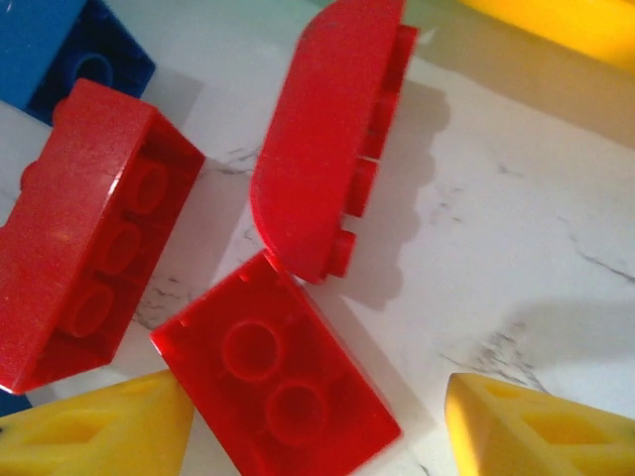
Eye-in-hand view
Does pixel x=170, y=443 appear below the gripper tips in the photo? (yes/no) Yes.
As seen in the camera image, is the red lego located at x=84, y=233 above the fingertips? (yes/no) Yes.
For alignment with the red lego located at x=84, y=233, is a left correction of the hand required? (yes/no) yes
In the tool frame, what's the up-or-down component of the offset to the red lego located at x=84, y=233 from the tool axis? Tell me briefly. 1.6 inches up.
